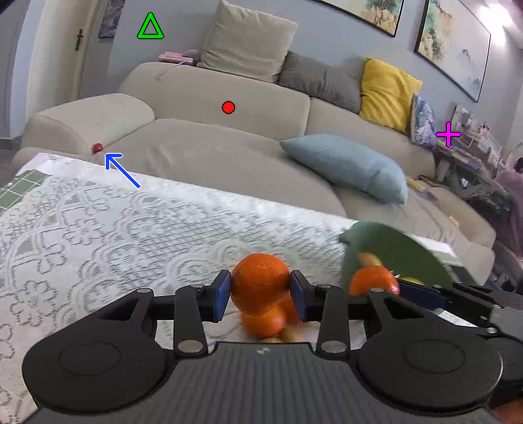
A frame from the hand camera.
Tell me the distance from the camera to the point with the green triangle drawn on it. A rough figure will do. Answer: Around 38 in.
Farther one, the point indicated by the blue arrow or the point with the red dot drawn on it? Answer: The point with the red dot drawn on it.
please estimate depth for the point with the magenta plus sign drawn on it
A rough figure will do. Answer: Around 56 in.
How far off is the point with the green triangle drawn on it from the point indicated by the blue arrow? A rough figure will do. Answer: Around 43 in.
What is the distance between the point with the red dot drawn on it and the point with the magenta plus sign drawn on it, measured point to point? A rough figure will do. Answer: Around 65 in.
